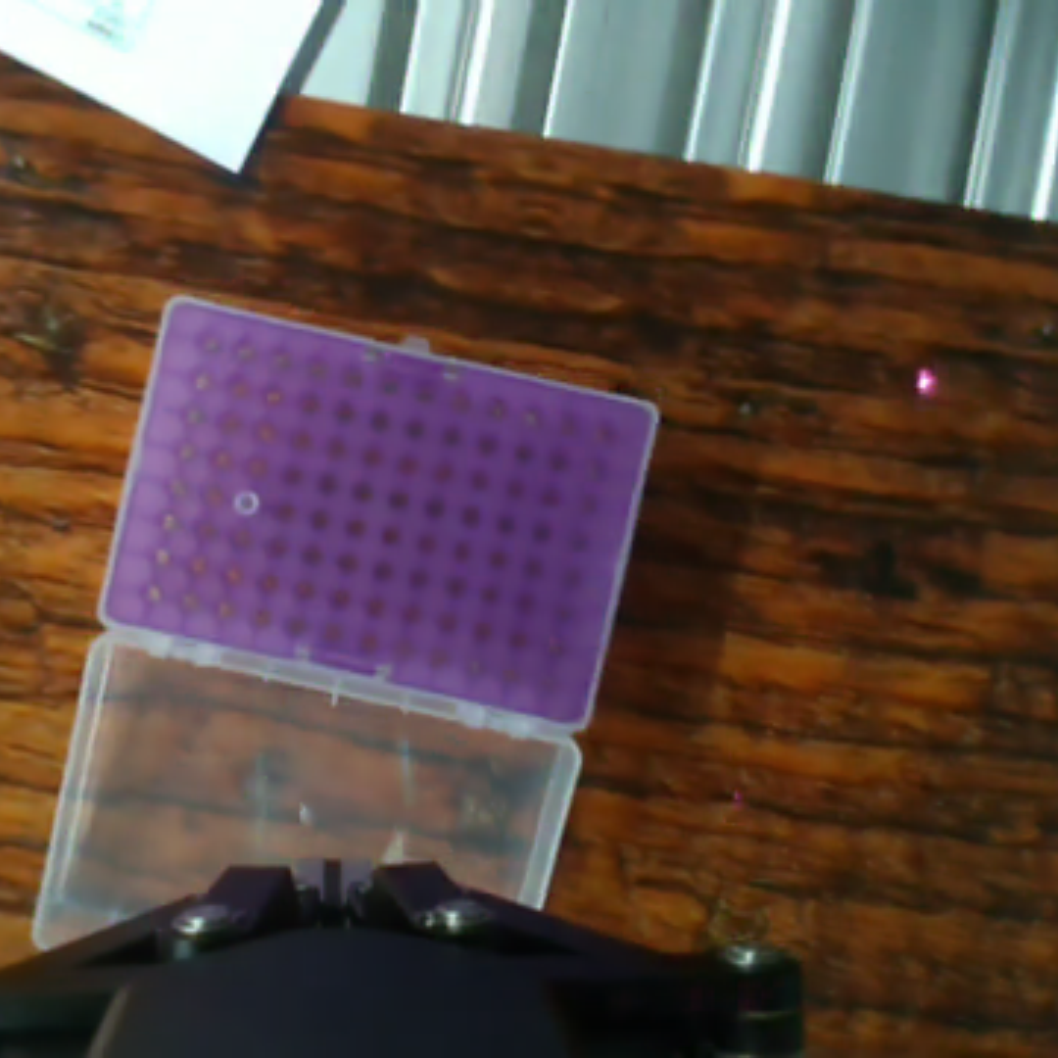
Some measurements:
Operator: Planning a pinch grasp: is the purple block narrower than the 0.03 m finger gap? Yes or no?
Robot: No.
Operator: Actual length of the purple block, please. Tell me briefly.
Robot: My estimate is 0.121 m.
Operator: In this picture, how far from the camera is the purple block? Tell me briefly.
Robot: It's roughly 0.320 m from the lens.
